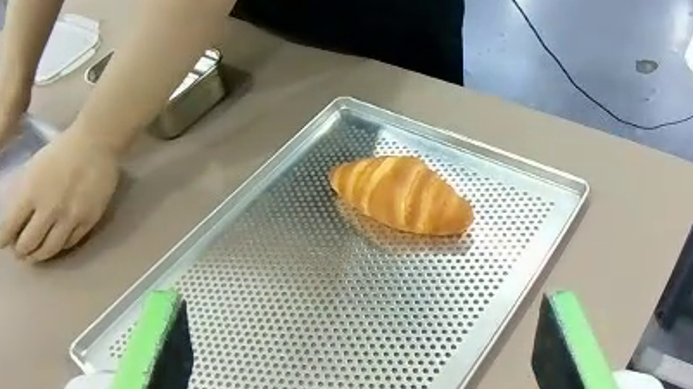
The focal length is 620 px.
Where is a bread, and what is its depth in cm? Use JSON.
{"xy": [400, 192], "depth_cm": 54.0}
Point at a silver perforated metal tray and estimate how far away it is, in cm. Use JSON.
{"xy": [341, 331], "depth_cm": 49.4}
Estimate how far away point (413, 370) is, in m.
0.46
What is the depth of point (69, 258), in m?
0.61
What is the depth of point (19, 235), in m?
0.57
